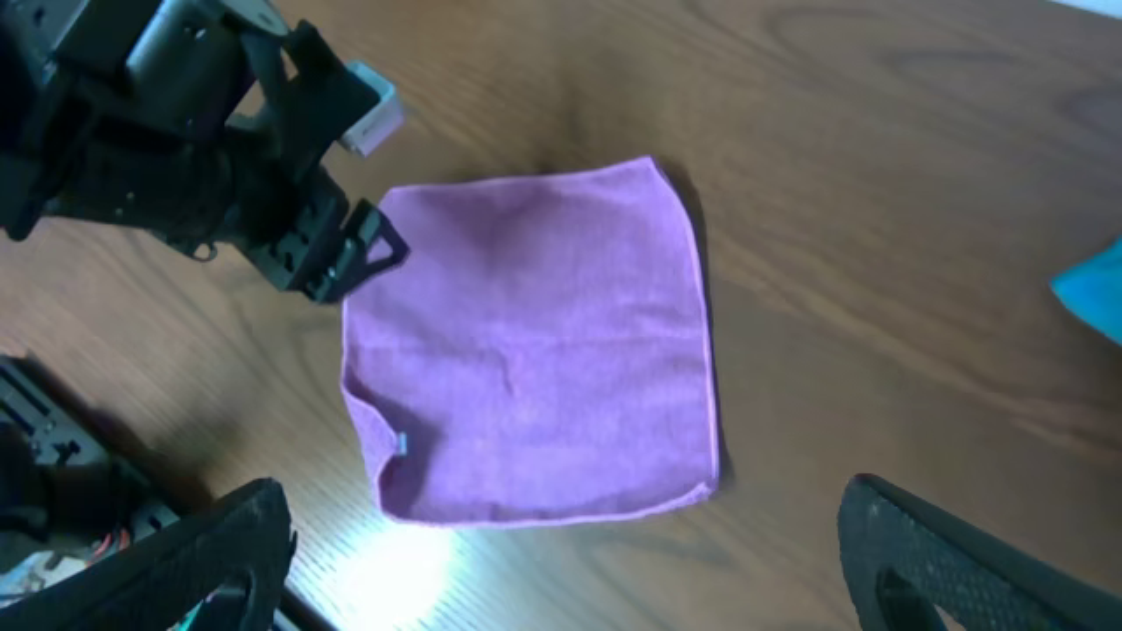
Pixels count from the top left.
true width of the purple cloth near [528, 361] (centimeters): 30.3
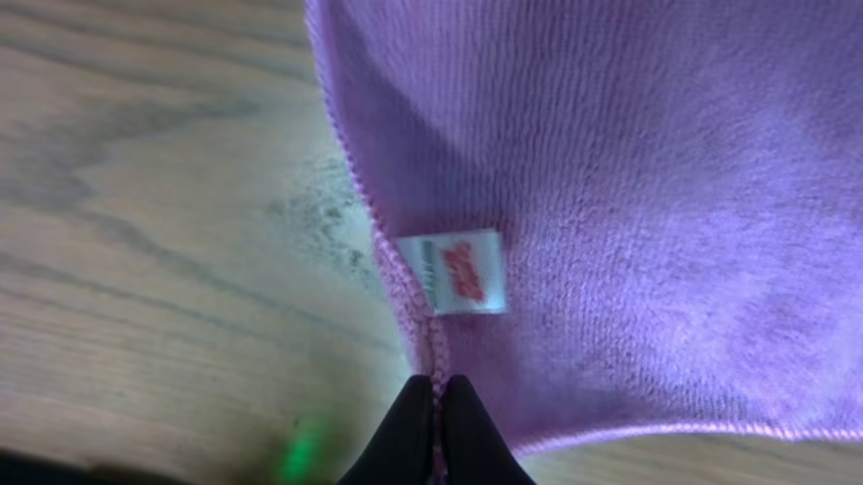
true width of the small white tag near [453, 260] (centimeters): 2.4
